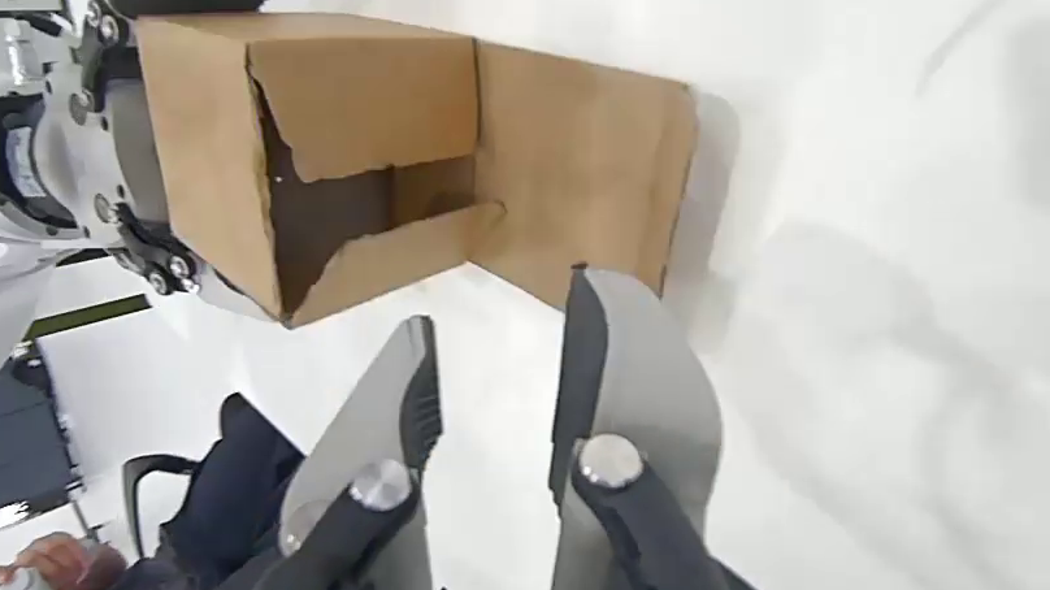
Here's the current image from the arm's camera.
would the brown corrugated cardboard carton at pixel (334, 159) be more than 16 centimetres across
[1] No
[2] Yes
[1]
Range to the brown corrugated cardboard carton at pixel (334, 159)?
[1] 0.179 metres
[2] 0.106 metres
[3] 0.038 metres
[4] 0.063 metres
[1]
